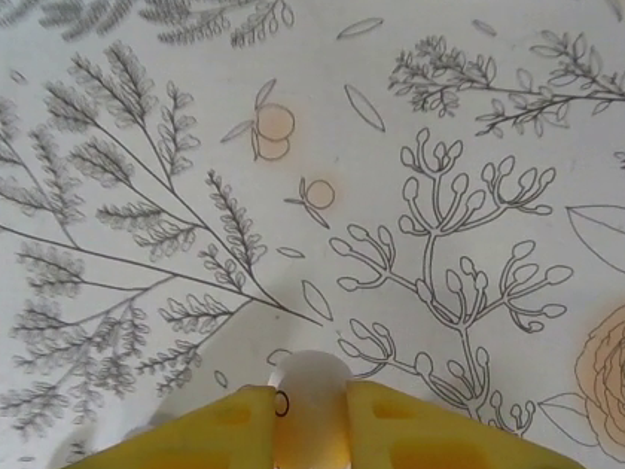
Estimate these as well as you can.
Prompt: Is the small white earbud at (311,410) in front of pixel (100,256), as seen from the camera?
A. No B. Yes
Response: B. Yes

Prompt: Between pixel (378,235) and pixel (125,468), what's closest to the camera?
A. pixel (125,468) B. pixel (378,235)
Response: A. pixel (125,468)

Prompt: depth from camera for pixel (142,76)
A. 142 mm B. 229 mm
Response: A. 142 mm

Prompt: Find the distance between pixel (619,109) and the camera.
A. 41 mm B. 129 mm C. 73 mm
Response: B. 129 mm

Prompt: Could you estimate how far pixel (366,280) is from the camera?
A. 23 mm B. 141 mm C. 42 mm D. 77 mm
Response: B. 141 mm

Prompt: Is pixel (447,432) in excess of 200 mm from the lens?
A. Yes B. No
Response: B. No

